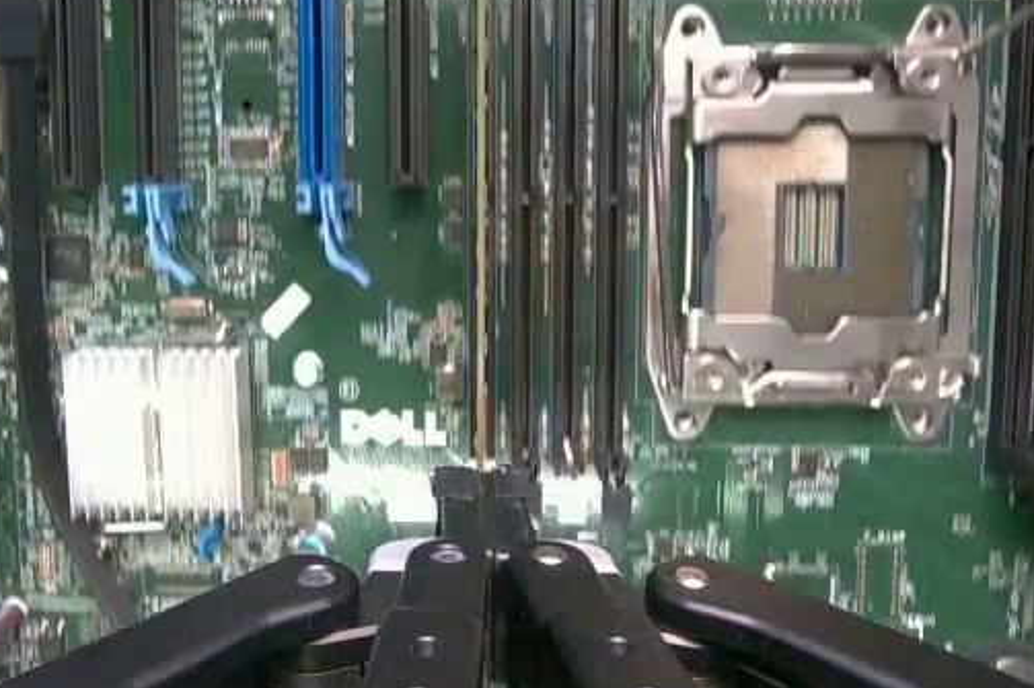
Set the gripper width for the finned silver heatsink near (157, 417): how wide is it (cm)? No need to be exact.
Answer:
about 5 cm
